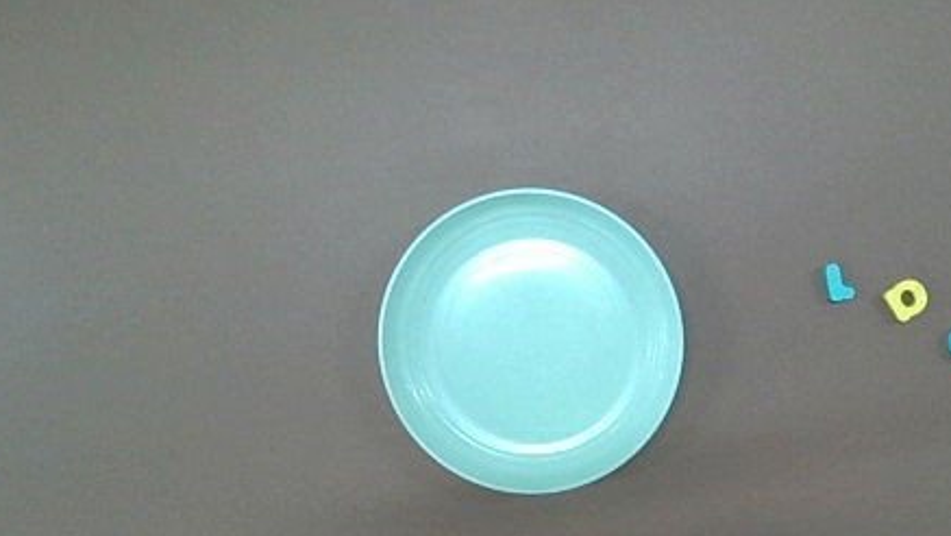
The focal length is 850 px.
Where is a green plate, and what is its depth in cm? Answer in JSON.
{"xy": [529, 330], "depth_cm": 56.2}
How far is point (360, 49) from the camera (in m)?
0.55
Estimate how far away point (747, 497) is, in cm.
58.5
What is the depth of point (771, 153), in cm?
55.5
